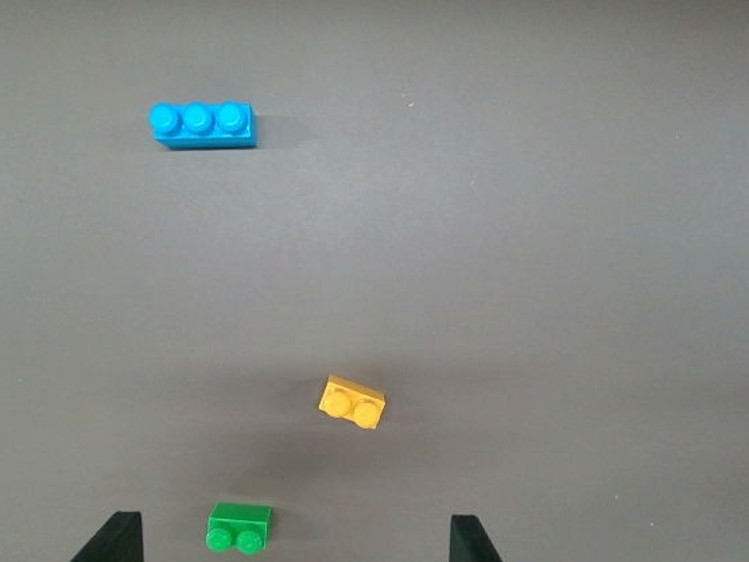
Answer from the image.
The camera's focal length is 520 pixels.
Move the end effector until it points at the blue brick seen at (194, 124) — how far in each direction, sideways and vertical? -> The move is 4.6 inches left and 8.8 inches up.
In which lateral direction, left or right, does the green brick seen at (236, 524) sit relative to the gripper? -> Left, judging by the image.
How far off is the green brick seen at (236, 524) from whoever took this picture? -> I'd say 21.5 inches.
How far in the gripper's pointing direction does the yellow block lie beyond the fingertips? -> 13.9 inches from the fingertips.
